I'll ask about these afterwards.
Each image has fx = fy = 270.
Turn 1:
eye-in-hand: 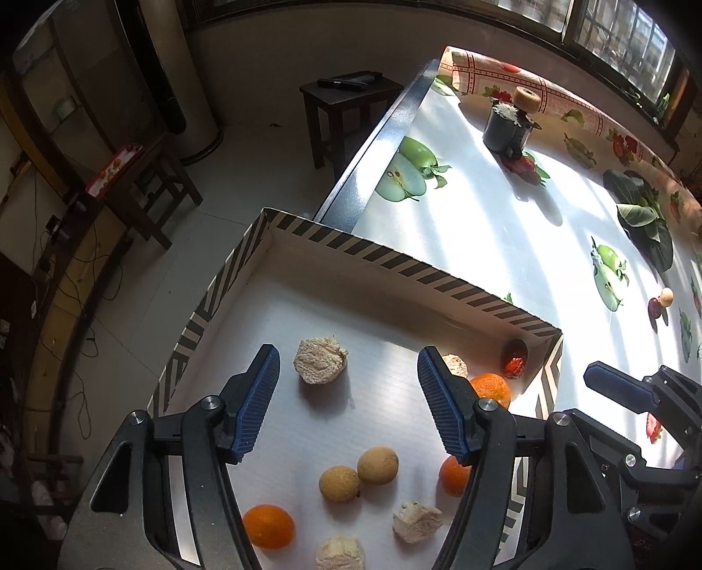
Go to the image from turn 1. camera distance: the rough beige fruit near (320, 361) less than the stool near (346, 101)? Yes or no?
yes
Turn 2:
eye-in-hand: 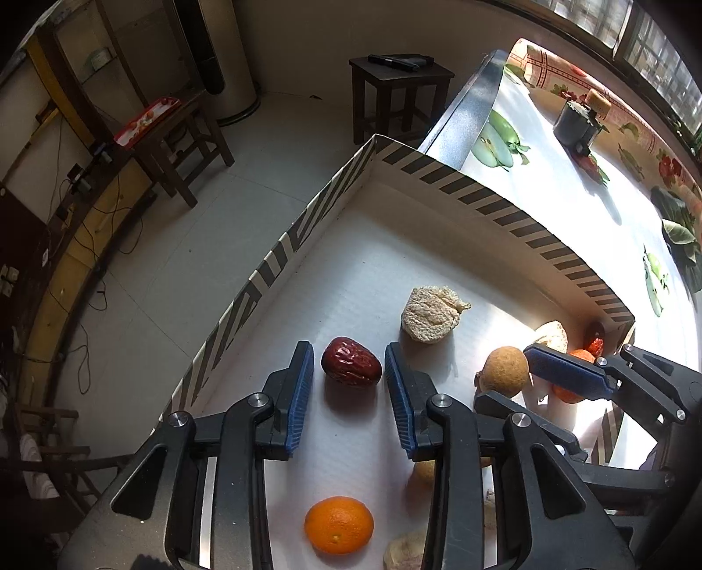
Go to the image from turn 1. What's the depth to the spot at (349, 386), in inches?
6.3 inches
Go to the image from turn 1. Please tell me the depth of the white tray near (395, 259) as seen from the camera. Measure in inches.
6.4 inches
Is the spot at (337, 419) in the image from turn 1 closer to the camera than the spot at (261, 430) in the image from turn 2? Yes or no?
no
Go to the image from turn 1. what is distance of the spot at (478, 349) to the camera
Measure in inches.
6.7 inches
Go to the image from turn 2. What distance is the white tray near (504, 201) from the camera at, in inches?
5.0 inches
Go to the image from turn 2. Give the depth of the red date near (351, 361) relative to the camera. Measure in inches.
4.4 inches
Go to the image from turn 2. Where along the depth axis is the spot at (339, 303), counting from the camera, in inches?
5.5 inches
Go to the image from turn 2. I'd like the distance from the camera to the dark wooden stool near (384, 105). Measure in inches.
33.4 inches
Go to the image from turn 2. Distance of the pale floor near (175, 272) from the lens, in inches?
39.4 inches
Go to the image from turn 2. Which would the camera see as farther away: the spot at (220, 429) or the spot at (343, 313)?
the spot at (343, 313)
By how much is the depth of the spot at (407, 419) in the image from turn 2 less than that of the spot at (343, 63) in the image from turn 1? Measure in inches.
36.6 inches
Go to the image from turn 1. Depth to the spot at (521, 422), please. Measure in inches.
2.6 inches
